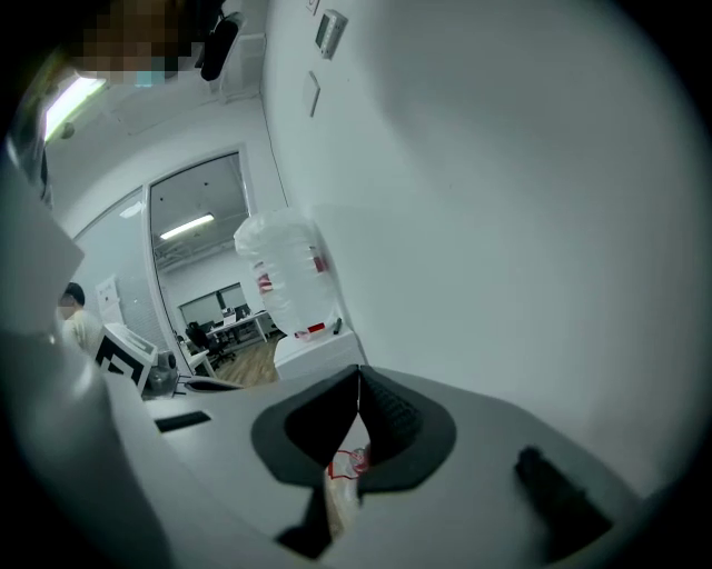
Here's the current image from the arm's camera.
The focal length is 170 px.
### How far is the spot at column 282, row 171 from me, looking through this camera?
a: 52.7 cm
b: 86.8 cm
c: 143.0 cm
b

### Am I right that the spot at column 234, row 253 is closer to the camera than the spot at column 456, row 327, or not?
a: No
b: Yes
a

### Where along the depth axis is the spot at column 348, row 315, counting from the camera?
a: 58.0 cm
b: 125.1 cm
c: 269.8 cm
a

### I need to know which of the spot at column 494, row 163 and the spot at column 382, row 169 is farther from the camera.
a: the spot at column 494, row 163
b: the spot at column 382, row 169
b

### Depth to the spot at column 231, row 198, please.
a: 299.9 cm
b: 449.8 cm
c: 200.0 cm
a

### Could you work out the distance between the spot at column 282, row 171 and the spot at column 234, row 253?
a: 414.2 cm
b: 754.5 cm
a

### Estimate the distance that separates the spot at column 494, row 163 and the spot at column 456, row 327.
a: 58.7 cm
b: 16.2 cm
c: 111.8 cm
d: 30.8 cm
b

